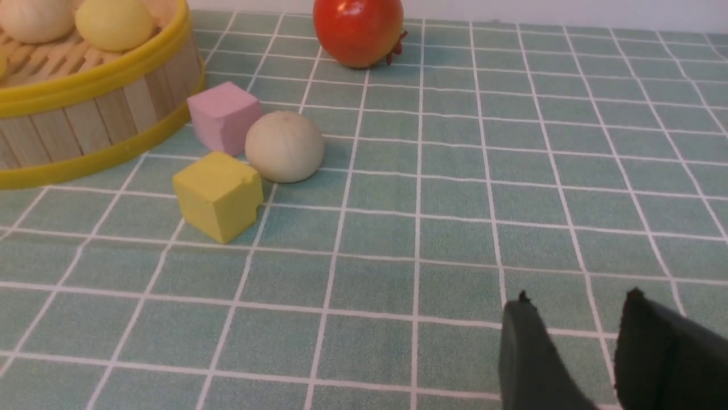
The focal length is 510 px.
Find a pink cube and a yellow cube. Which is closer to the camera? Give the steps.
Pink cube: at (226, 110), depth ≈ 35.1 cm
Yellow cube: at (218, 187), depth ≈ 29.4 cm
Comparison: 29.4 < 35.1
Closer to the camera: yellow cube
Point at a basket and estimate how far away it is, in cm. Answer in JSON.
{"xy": [94, 103], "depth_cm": 33.0}
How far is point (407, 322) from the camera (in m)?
0.274
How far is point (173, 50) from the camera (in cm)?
36.8
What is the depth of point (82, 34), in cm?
40.8
